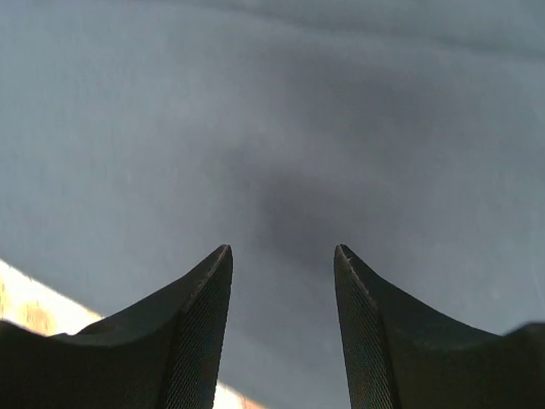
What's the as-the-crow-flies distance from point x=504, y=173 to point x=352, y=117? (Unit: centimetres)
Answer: 6.1 cm
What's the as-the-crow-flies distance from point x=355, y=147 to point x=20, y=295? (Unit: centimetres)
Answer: 21.7 cm
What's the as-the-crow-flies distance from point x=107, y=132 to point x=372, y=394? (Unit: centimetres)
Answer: 16.6 cm
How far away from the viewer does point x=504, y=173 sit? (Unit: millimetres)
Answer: 147 mm
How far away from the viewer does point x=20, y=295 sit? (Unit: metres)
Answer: 0.245 m
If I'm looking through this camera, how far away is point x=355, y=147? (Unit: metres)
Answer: 0.161 m
